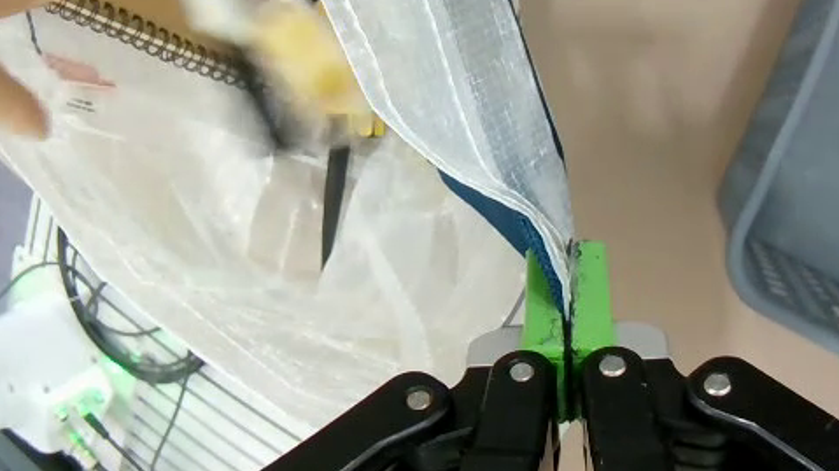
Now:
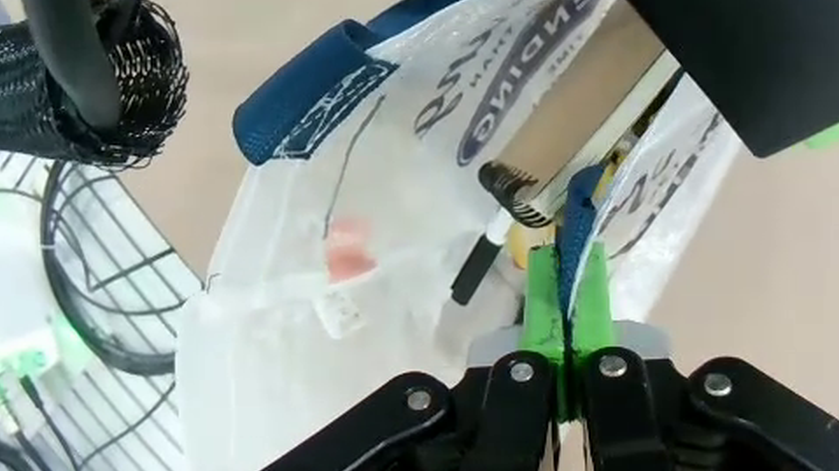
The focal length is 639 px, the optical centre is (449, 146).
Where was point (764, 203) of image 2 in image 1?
[564, 19]
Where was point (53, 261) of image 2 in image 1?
[80, 309]
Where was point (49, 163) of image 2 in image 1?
[59, 231]
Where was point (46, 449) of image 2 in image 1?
out of view
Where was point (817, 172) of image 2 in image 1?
out of view
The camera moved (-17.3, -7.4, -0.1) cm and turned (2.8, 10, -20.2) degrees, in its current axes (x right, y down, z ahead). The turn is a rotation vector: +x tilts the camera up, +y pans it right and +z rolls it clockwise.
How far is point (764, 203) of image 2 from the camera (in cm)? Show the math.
Match in image 1: (564, 19)
Lens distortion: too large to triangulate
Depth by eye ~ 36.2 cm
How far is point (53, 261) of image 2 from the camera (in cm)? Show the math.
Match in image 1: (80, 309)
Lens distortion: too large to triangulate
Depth by eye ~ 54.6 cm
